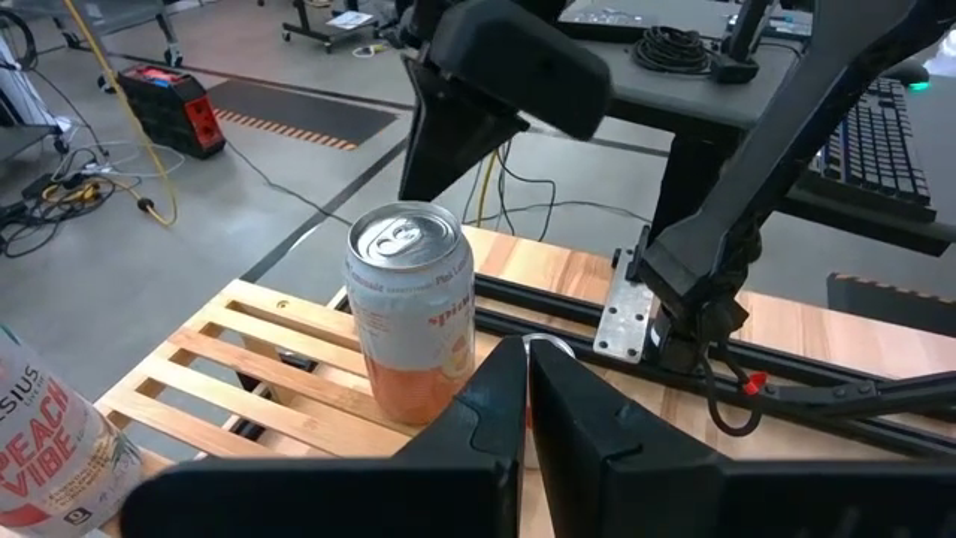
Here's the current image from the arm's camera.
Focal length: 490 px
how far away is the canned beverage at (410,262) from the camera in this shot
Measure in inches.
Somewhere near 8.8 in.
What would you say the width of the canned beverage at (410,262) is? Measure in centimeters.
Somewhere near 6.0 cm.
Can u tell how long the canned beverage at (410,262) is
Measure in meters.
It measures roughly 0.128 m.
